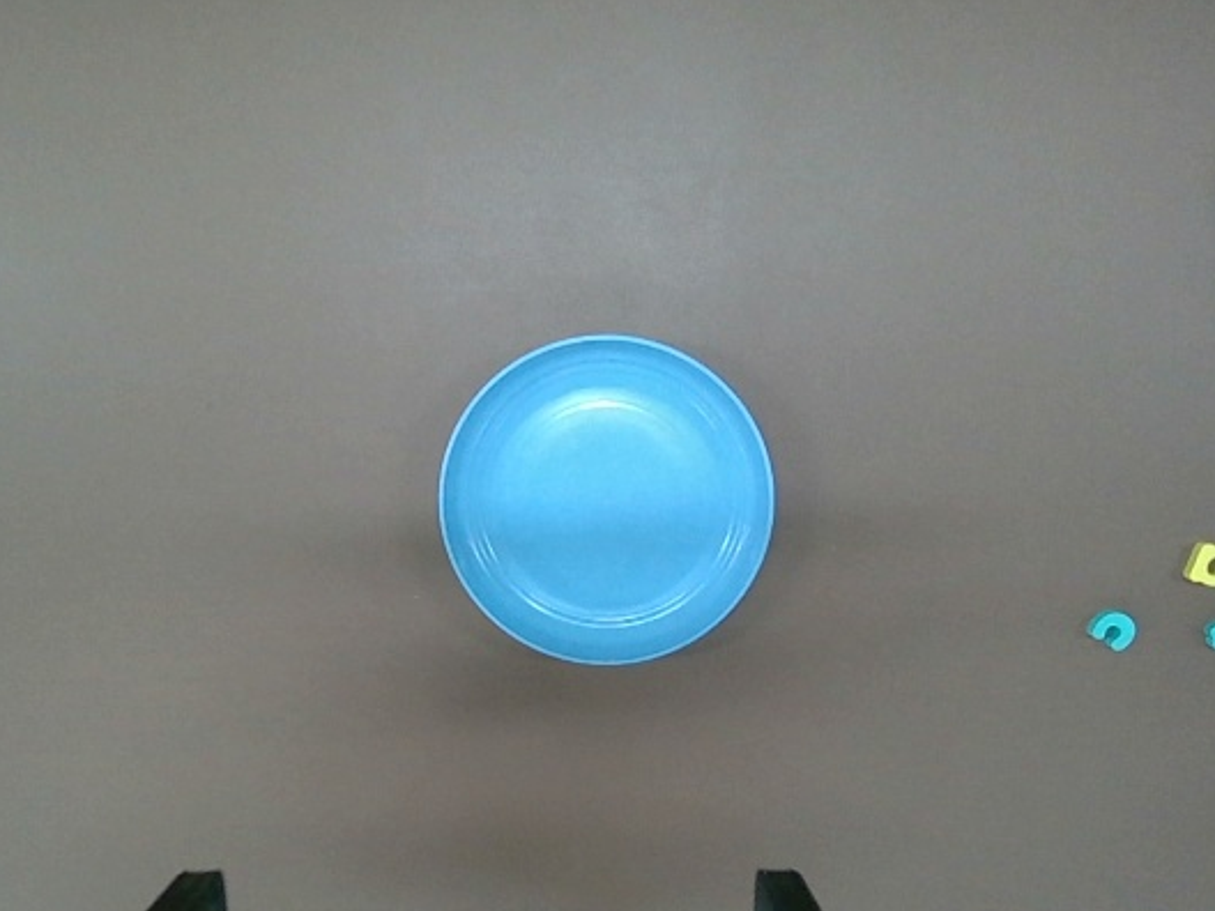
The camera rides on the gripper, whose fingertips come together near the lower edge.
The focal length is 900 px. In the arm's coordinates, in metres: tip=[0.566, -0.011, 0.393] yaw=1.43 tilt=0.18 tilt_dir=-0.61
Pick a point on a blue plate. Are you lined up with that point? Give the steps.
Blue plate: at (606, 475)
Spot straight below the gripper: (586, 494)
Error right in the picture ≈ 0.012 m
Error up in the picture ≈ 0.012 m
Picture right, in the arm's axes = (cos(yaw), sin(yaw)) = (cos(1.43), sin(1.43)) = (0.140, 0.990)
Picture up, in the arm's axes = (-sin(yaw), cos(yaw)) = (-0.990, 0.140)
Move = error right × picture right + error up × picture up = 0.012 × (0.140, 0.990) + 0.012 × (-0.990, 0.140) = (-0.010, 0.014) m
Target = tip + move = (0.566, -0.011) + (-0.010, 0.014) = (0.556, 0.003) m
Distance to move = √((-0.010)² + 0.014²) = 0.017 m
Lined up (within 0.02 m)? 0.017 < 0.02, so yes
